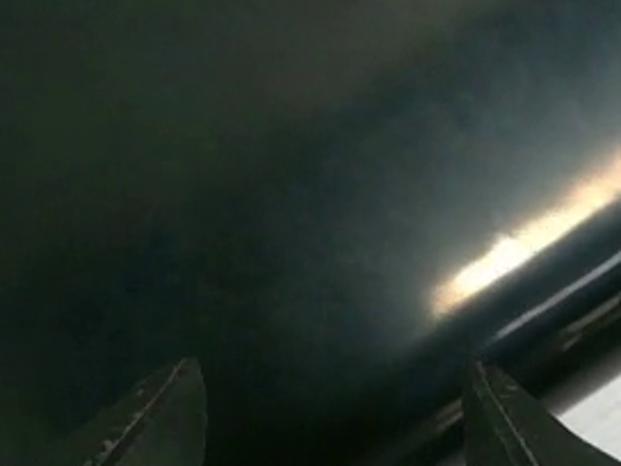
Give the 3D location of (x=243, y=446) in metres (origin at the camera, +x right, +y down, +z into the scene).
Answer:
(-0.014, 0.044, 0.182)

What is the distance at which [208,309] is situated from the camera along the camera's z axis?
0.186 m

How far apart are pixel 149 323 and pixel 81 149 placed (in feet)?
0.129

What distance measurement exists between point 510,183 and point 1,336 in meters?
0.110

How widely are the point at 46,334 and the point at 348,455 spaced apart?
67 mm

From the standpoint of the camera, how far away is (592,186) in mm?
187

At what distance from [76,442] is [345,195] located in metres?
0.093

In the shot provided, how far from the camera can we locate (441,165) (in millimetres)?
188

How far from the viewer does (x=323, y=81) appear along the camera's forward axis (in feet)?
0.629

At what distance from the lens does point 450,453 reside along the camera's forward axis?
191mm

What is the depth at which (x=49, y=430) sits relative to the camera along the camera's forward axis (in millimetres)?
184

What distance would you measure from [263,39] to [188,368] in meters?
0.079

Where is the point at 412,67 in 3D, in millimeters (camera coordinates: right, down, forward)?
(22, -35, 191)

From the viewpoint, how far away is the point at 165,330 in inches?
7.30

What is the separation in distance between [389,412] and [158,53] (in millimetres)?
90

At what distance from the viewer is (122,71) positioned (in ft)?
0.637

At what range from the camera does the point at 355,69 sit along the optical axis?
0.192 metres

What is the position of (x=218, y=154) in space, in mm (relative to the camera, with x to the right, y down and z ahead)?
(-19, -16, 190)
